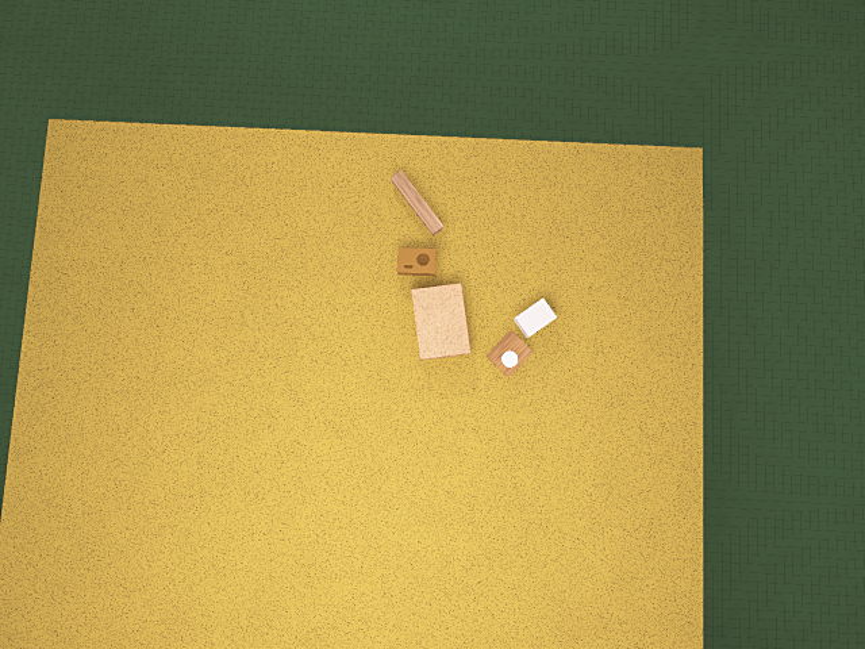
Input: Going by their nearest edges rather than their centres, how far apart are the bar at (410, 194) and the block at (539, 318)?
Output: Approximately 19.9 centimeters
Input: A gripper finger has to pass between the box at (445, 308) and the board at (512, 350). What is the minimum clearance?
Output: Approximately 2.7 centimeters
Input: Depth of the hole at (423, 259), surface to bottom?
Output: Approximately 1.3 centimeters
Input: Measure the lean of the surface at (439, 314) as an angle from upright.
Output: Approximately 90°
